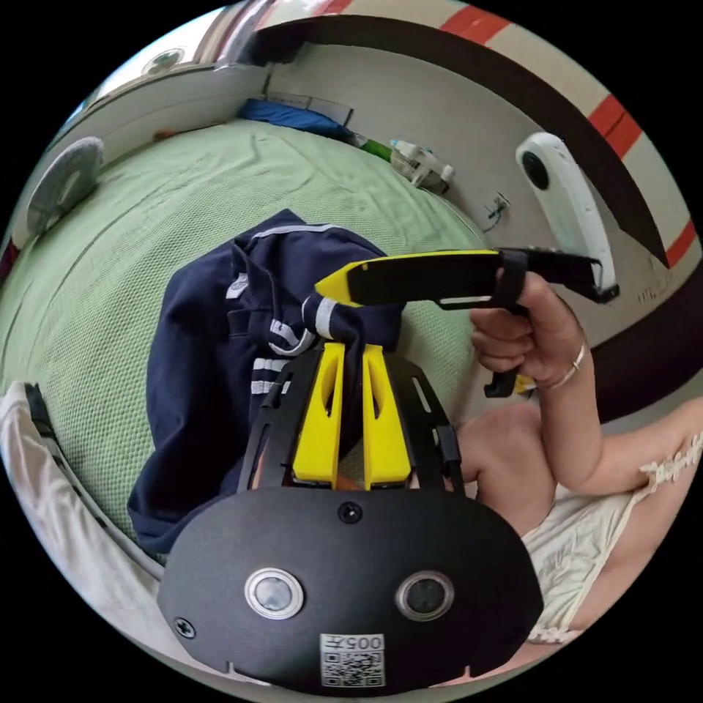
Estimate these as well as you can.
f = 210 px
In this image, which is closer: the spot at [474, 232] or the spot at [379, 368]?

spot at [379, 368]

I'd like the distance from the camera to the spot at [214, 243]. Answer in cm. Number only.

22.6

Of the spot at [469, 241] and the spot at [223, 237], which is a longer way from the camera?

spot at [469, 241]

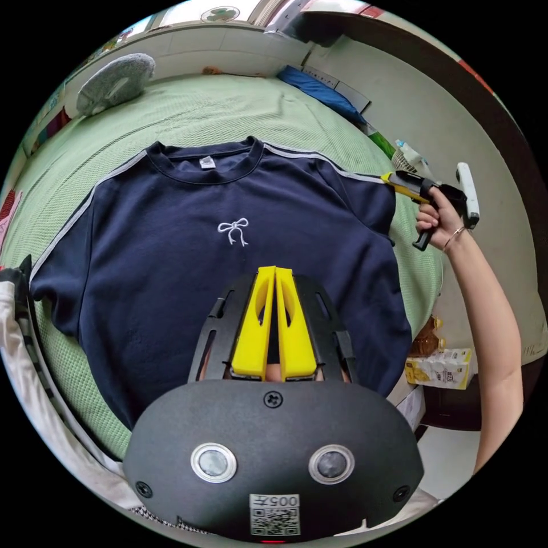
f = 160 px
In this image, which is closer: the spot at [250, 348] or the spot at [221, 149]?

spot at [250, 348]

I'd like the distance from the camera to the spot at [151, 233]. Answer in cm. Number only.

14.9

Of the spot at [157, 185] and the spot at [366, 329], which is a longer way from the camera?

spot at [366, 329]

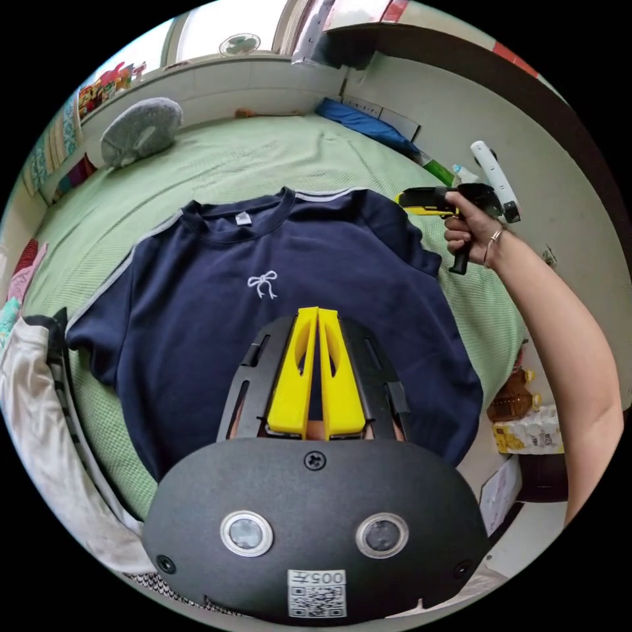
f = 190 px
In this image, which is closer: the spot at [179, 422] or the spot at [442, 432]?

spot at [179, 422]

I'd like the distance from the camera to the spot at [276, 411]. Answer in cm. Number only.

6.5

Of the spot at [336, 180] and the spot at [197, 316], which is a longer way from the camera?

spot at [336, 180]

